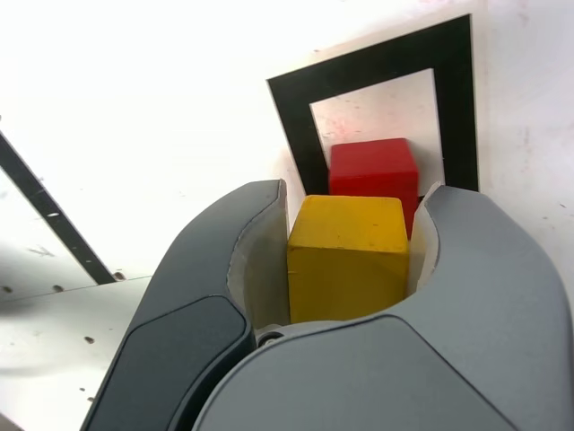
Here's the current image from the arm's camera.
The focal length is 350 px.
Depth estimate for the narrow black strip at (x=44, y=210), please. 24.7 cm
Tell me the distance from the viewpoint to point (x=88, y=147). 21.5 cm
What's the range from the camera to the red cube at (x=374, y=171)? 16.0 cm
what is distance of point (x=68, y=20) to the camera 17.5 cm
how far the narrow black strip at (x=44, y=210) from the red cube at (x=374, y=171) 23.0 cm
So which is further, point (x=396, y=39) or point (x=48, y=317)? Point (x=48, y=317)
